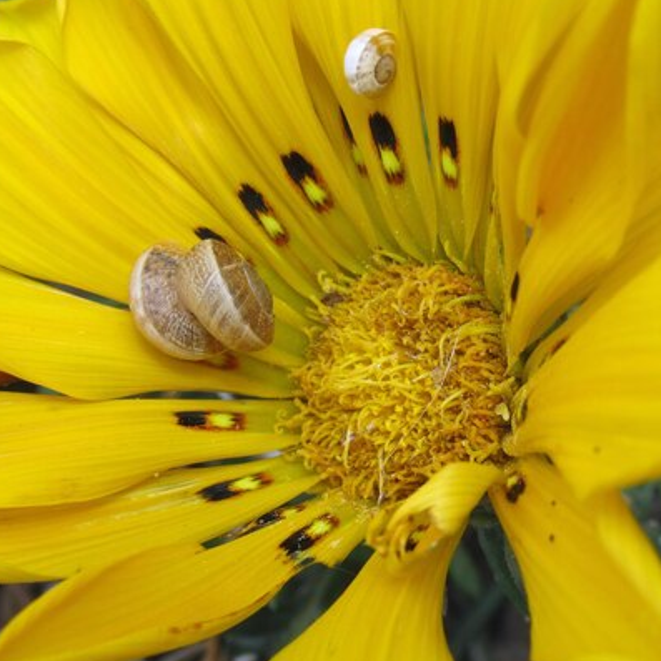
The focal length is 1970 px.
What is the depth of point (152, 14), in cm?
17.4
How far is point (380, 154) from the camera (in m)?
0.183
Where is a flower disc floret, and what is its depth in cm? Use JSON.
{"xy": [402, 382], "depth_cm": 17.6}
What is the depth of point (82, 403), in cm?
17.6
